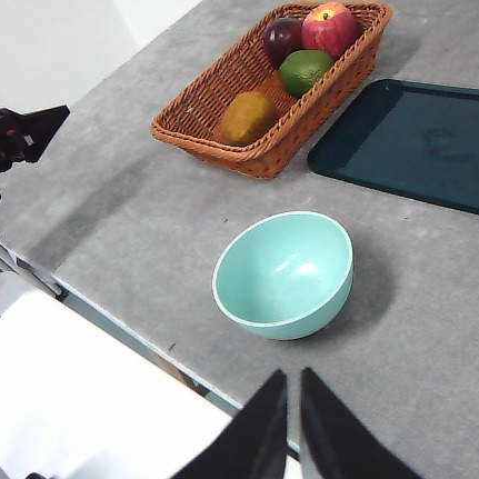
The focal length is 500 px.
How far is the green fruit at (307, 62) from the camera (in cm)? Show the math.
True size ≈ 5.7 cm
Opposite edges: (285, 85), (321, 50)
Size in the image = √((321 − 285)² + (85 − 50)²) = 50 px
Distance = focal length × true size / size in the image = 500 × 5.7 / 50 = 57.0 cm
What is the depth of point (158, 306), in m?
0.500
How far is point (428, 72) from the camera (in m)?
0.603
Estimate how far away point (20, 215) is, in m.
0.689
